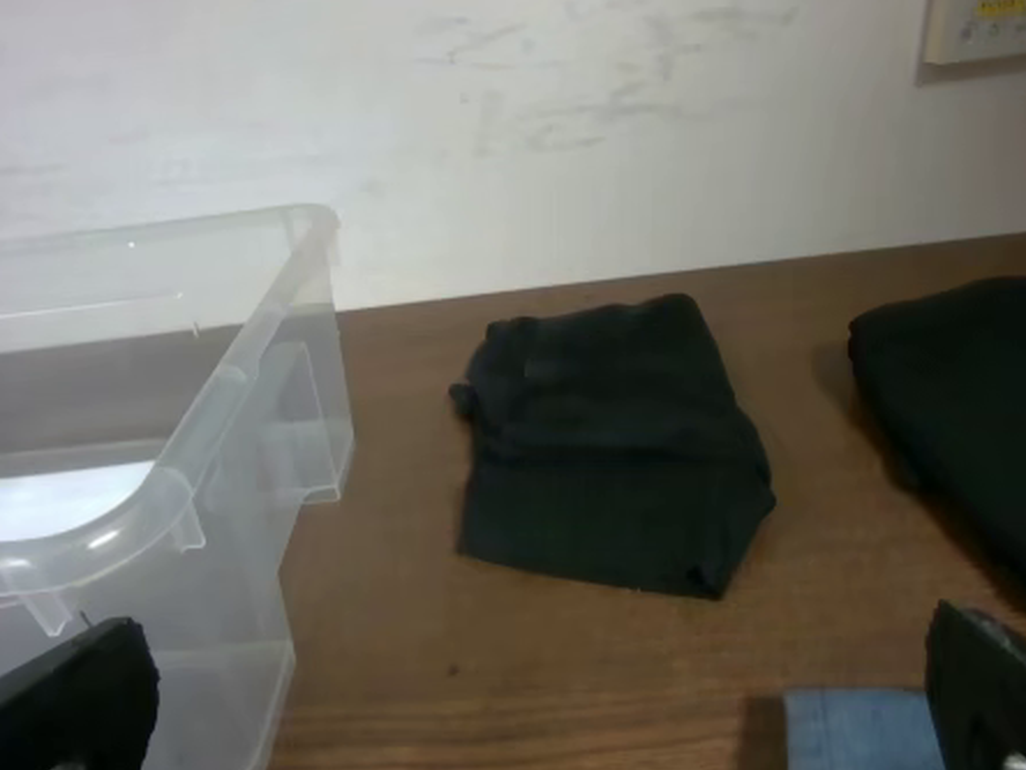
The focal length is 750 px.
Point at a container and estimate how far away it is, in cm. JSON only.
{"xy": [65, 412], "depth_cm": 46.9}
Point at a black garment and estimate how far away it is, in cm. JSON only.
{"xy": [615, 493], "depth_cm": 35.0}
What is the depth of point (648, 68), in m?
0.544
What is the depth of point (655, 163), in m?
0.580
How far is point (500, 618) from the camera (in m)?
0.318
